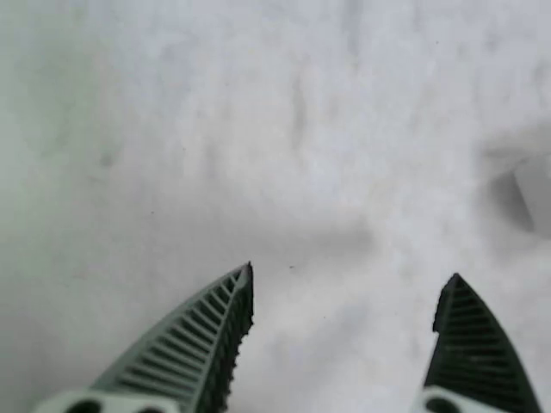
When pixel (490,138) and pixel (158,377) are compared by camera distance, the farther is pixel (490,138).
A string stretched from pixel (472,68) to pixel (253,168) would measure 8 cm.
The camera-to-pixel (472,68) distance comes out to 13 cm.
